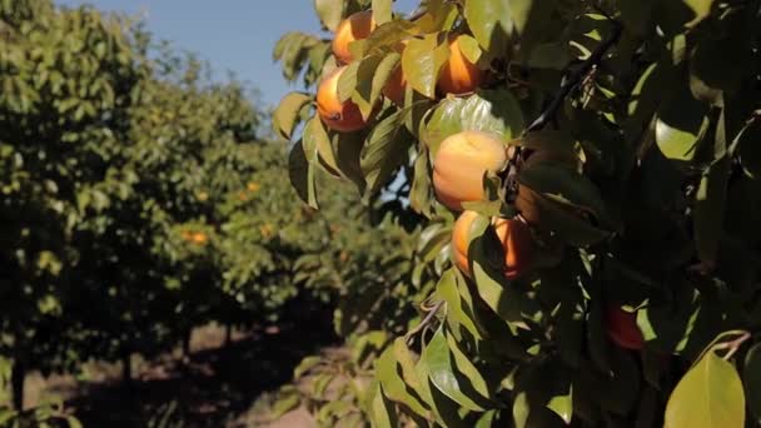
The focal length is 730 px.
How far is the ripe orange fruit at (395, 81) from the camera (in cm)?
87.4
